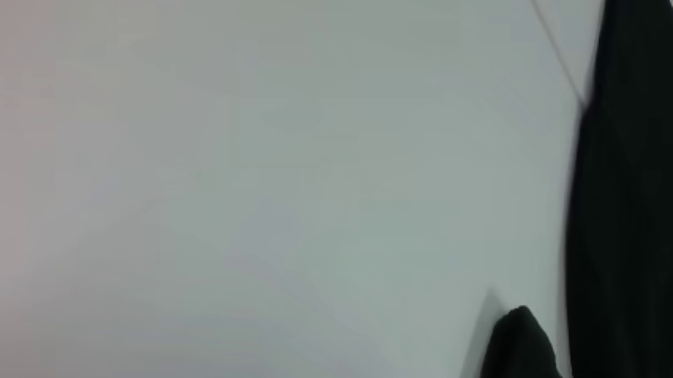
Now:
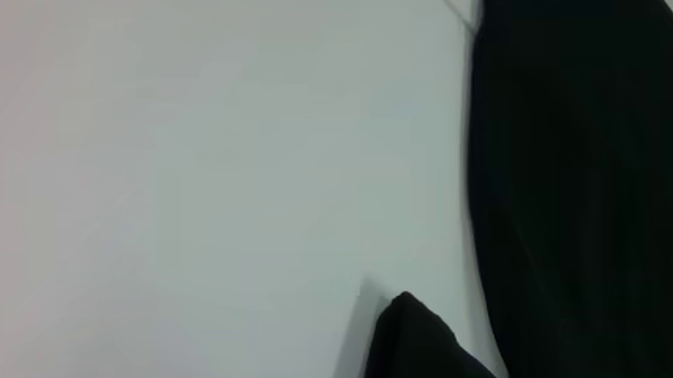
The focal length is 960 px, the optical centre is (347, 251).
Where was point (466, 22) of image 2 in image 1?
[579, 97]
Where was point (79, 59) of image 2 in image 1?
[328, 39]
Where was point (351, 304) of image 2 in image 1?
[480, 305]
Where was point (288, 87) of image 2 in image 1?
[455, 109]
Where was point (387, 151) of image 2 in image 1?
[515, 186]
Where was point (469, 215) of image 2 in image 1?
[565, 262]
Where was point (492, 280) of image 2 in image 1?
[576, 323]
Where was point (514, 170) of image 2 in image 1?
[604, 234]
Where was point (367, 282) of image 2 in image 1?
[492, 291]
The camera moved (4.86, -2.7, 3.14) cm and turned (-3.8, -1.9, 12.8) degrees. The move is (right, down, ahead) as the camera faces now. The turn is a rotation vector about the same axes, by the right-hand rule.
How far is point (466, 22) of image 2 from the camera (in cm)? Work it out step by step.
Match in image 1: (579, 97)
Lens distortion: small
Corrected for the turn = (579, 97) rotated by (3.8, 1.9, -12.8) degrees = (568, -23)
Parallax in x = 568 - 466 = 102 px
Pixels from centre = 568 - 347 = 221 px
Depth = (focal length × move right - pixels from centre × move ahead) / parallax = (960 × 4.86 - 221 × 3.14) / 102 = (4665.6 - 693.94) / 102 = 3971.66 / 102 = 38.9 cm
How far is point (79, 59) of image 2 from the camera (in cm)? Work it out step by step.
Match in image 1: (328, 39)
Lens distortion: small
Corrected for the turn = (328, 39) rotated by (3.8, 1.9, -12.8) degrees = (305, -22)
Parallax in x = 305 - 79 = 226 px
Pixels from centre = 305 - 347 = -42 px
Depth = (focal length × move right - pixels from centre × move ahead) / parallax = (960 × 4.86 - (-42) × 3.14) / 226 = (4665.6 - (-131.88)) / 226 = 4797.48 / 226 = 21.2 cm
